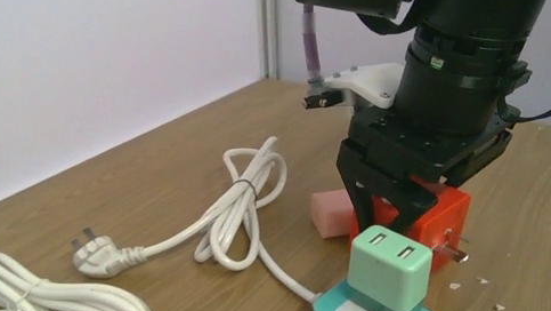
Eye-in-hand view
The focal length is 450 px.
grip width for the pale green plug @ column 389, row 272 - 1.9 inches
the pale green plug @ column 389, row 272 distance from lens - 9.5 inches
